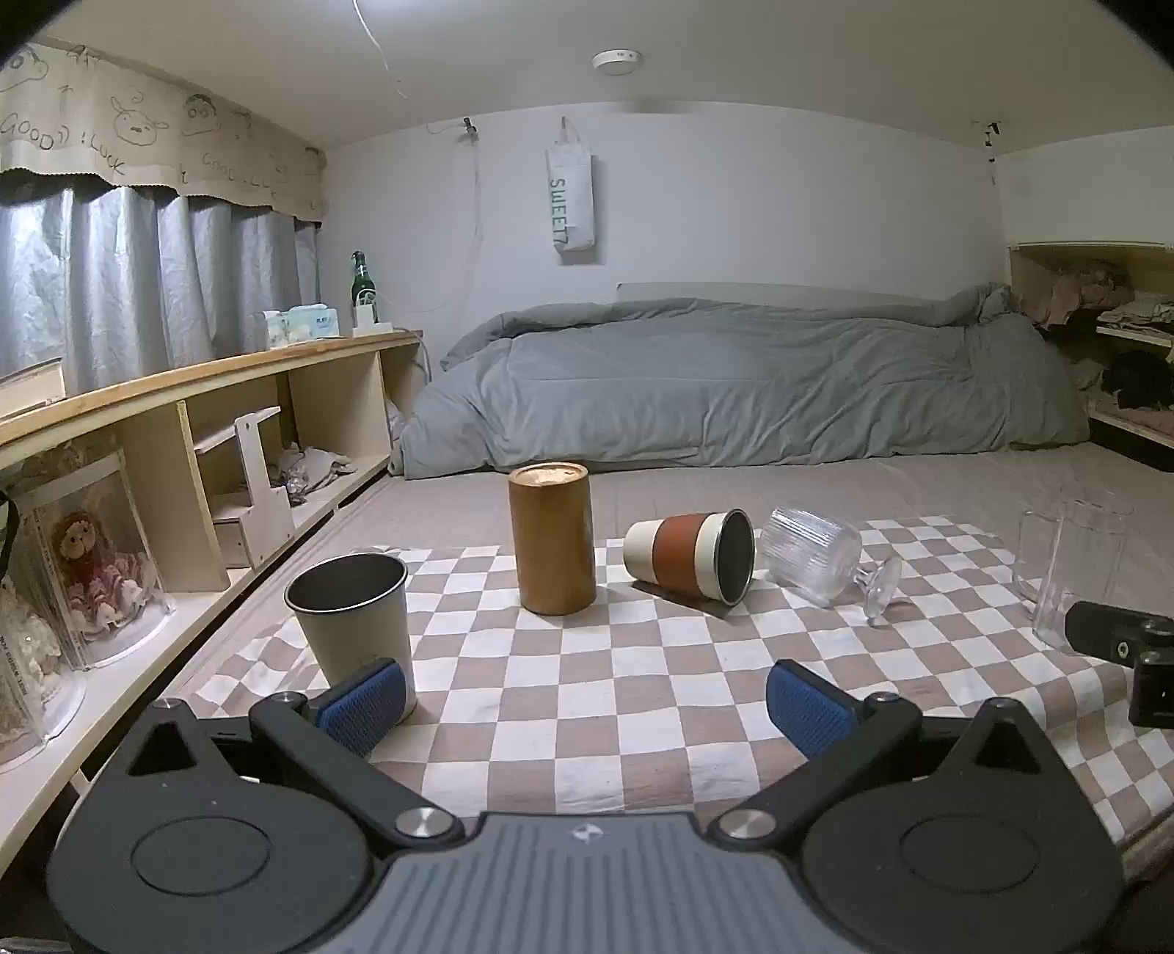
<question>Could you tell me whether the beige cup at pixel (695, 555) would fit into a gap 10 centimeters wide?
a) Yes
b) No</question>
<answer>a) Yes</answer>
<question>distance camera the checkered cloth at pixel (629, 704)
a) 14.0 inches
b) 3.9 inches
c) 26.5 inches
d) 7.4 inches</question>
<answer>a) 14.0 inches</answer>
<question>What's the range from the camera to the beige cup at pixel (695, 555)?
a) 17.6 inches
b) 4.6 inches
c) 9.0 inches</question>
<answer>a) 17.6 inches</answer>
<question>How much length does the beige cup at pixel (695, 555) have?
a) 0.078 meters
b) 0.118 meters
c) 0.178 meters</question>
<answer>b) 0.118 meters</answer>
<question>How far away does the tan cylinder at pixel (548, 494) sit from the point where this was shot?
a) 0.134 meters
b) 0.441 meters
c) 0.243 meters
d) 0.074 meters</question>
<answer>b) 0.441 meters</answer>
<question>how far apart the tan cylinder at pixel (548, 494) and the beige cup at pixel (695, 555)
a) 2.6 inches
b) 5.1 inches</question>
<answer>b) 5.1 inches</answer>
